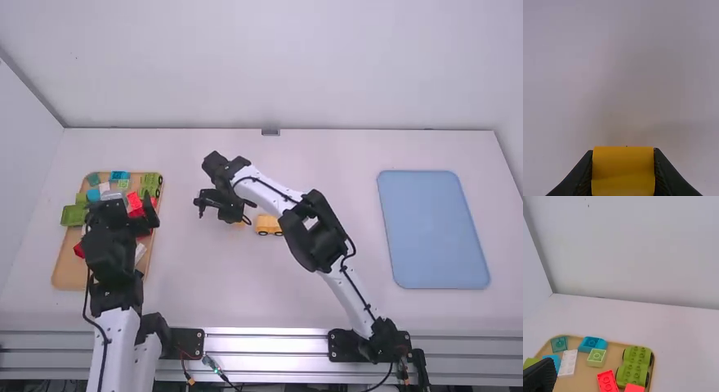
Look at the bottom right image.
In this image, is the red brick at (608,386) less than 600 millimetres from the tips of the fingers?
yes
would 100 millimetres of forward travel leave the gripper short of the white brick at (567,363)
yes
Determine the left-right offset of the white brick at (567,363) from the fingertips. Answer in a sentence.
With respect to the gripper tips, the lateral displacement of the white brick at (567,363) is 151 millimetres to the left.
